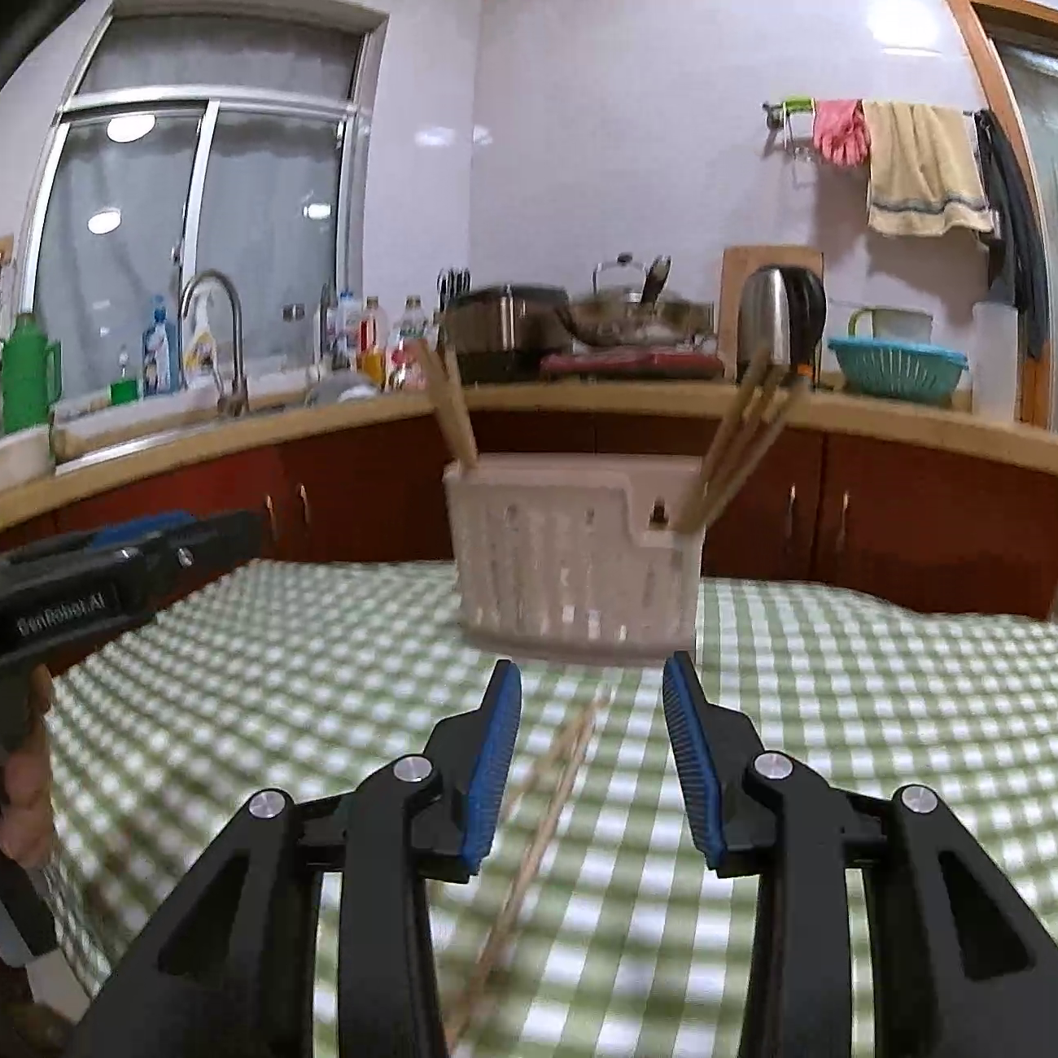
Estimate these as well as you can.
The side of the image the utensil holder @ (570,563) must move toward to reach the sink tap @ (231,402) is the left.
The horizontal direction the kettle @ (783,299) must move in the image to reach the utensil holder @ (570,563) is left.
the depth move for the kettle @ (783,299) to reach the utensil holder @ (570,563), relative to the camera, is closer
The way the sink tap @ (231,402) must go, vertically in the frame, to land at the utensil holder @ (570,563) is down.
